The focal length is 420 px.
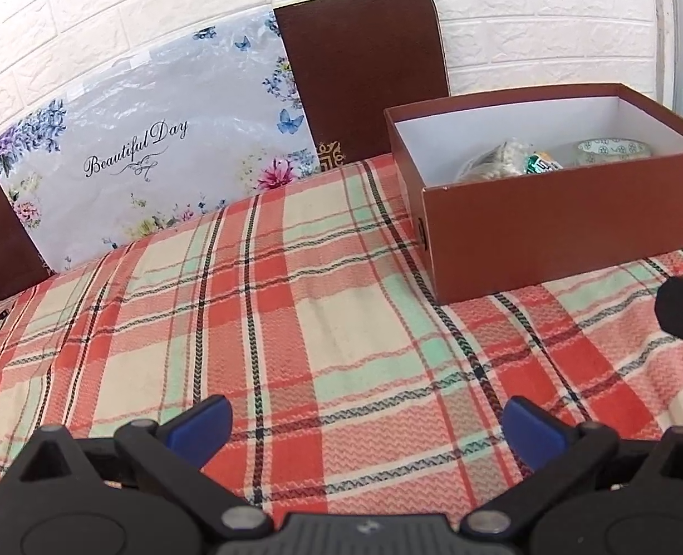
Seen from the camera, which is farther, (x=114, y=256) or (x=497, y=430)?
(x=114, y=256)

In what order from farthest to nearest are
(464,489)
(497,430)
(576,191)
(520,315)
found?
(520,315), (576,191), (497,430), (464,489)

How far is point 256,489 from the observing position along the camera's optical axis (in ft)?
0.715

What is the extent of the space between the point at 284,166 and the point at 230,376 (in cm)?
33.9

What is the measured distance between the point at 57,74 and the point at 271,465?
0.571 metres

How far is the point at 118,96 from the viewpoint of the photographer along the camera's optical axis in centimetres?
45.3

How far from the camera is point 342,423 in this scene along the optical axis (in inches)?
9.58

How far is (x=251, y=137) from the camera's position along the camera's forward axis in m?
0.522

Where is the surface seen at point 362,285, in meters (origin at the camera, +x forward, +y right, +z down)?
(0.347, 0.018, 0.007)

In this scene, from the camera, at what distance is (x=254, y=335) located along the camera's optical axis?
328 millimetres

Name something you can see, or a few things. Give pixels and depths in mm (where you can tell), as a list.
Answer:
- patterned roll (613, 149)
- floral plastic bag (153, 149): 502 mm
- open brown shoebox (570, 221): 261 mm
- green packet (540, 164)
- cable (3, 315)
- plaid tablecloth (287, 333): 321 mm

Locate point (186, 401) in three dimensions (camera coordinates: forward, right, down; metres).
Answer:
(0.287, -0.118, 0.091)

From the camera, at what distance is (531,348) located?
0.249 metres

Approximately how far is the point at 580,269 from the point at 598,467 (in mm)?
267

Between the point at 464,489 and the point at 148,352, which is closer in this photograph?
the point at 464,489

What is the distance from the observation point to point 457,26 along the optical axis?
0.495 metres

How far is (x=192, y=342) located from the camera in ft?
1.112

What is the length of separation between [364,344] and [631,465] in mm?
227
